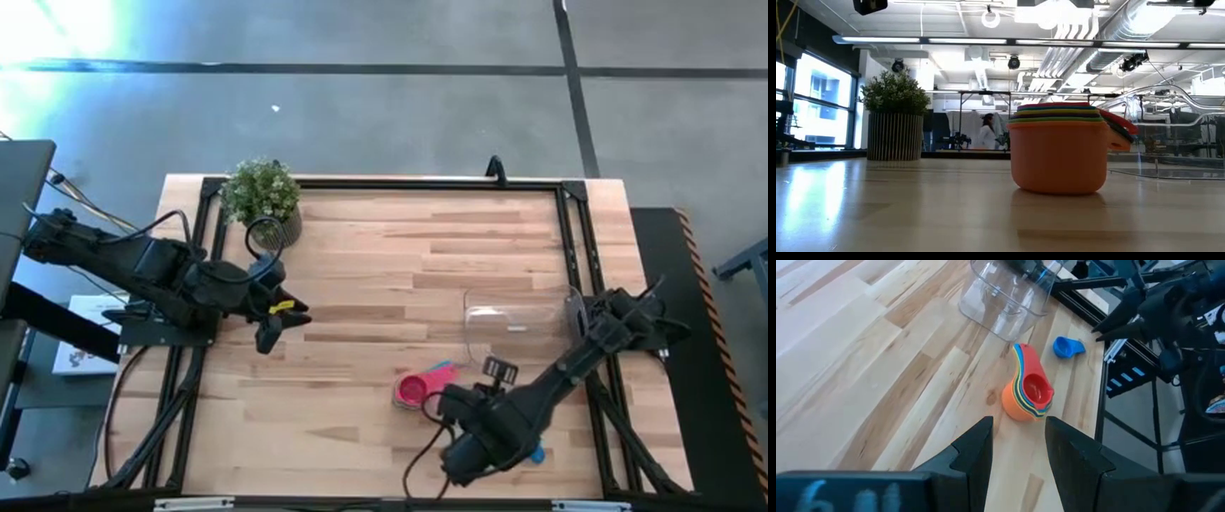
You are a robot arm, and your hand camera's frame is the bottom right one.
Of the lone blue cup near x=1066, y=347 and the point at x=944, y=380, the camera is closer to the point at x=944, y=380.
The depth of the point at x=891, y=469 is 0.305m.
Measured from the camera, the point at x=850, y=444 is 0.296m away.
